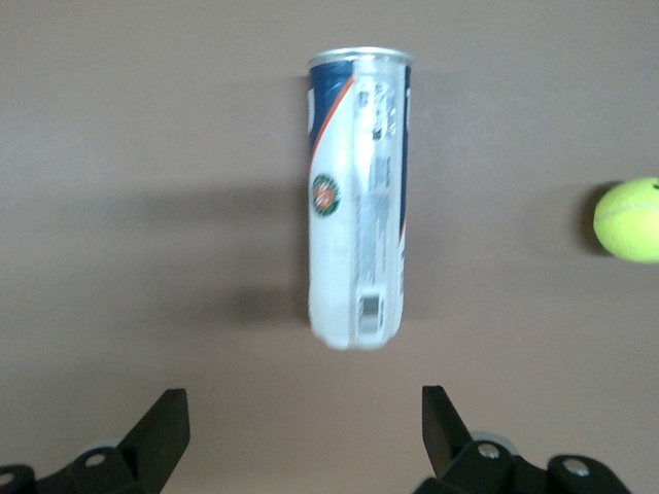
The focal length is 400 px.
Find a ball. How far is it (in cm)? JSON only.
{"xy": [625, 221], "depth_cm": 30.0}
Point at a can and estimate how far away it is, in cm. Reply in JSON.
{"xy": [360, 84], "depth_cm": 25.6}
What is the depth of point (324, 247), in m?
0.286
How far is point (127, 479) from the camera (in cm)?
9.4
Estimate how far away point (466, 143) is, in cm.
33.3
